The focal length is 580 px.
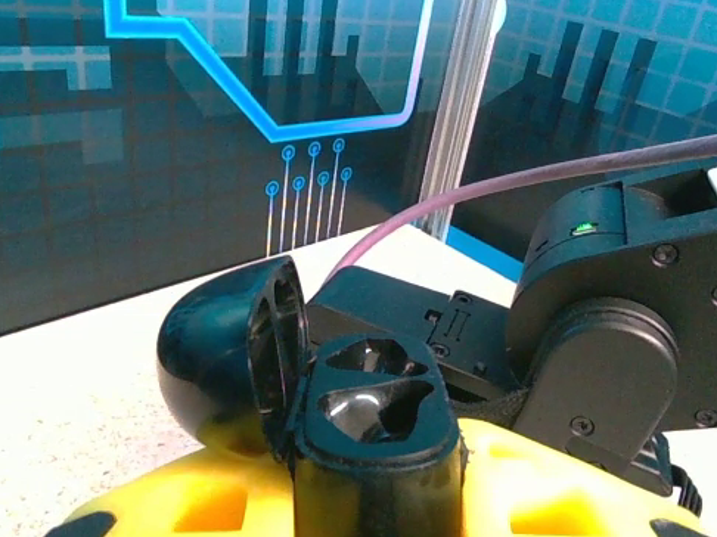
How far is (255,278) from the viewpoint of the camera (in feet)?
0.260

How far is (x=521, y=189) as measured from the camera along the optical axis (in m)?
0.751

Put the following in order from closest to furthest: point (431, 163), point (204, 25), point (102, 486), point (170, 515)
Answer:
point (170, 515) → point (102, 486) → point (204, 25) → point (431, 163)

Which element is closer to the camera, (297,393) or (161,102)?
(297,393)

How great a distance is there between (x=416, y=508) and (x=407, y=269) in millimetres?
639

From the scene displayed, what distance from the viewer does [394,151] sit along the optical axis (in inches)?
29.43

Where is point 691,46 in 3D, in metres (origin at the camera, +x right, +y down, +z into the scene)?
(0.336, -0.224, 0.558)

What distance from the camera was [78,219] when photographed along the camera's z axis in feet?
1.645

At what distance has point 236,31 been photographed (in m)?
0.520

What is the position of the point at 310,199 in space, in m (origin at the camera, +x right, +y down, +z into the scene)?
(-0.057, -0.082, 0.685)

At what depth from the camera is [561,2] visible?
0.639 m

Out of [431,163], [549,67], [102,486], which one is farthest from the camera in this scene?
[431,163]

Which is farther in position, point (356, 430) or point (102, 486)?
point (102, 486)

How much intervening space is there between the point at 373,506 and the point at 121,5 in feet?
1.595

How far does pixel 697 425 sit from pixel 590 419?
32 millimetres

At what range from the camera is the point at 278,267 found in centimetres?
8.7

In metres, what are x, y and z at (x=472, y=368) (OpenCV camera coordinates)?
(0.038, 0.033, 0.191)

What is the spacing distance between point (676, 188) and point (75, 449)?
0.409 metres

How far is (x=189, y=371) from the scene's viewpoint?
6.5 cm

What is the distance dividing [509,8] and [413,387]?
718 mm

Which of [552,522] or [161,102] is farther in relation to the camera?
[161,102]

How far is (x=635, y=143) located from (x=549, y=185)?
0.392 feet

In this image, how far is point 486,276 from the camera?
0.707m
